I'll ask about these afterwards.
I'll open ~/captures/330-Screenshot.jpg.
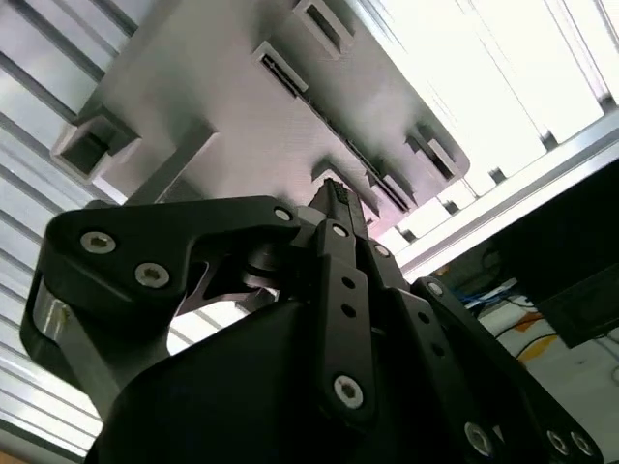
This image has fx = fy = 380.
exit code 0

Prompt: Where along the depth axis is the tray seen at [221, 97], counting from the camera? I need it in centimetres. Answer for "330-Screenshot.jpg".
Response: 25.2

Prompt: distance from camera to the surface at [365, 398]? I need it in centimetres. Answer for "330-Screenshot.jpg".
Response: 6.5

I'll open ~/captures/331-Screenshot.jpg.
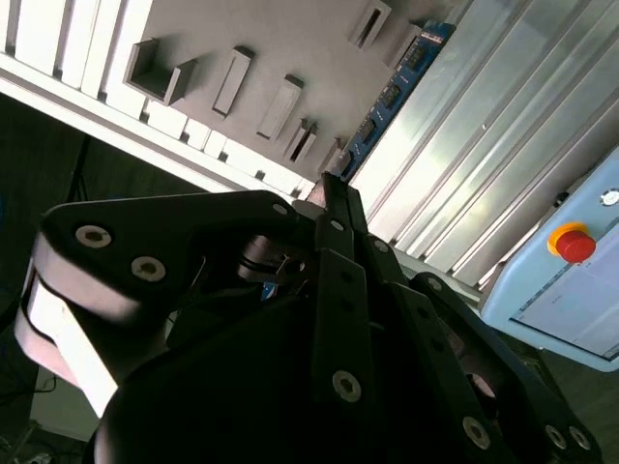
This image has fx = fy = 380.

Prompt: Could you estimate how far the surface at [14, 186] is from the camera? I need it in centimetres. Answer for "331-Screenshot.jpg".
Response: 130.9

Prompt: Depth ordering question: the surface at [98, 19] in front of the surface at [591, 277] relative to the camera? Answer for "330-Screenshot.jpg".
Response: yes

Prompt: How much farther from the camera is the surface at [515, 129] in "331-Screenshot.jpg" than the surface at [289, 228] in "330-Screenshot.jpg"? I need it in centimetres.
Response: 23.5

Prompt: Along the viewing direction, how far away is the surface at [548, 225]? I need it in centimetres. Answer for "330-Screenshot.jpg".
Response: 111.1

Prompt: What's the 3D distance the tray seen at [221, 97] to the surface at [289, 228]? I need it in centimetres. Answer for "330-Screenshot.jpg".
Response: 17.3

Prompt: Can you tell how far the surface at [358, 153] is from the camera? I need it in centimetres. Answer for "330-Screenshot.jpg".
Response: 25.7

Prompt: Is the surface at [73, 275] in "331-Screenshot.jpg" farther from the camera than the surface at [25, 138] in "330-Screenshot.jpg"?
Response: no

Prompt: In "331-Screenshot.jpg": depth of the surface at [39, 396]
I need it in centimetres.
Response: 174.7

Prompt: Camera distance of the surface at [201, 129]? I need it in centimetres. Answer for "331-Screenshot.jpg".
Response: 35.8

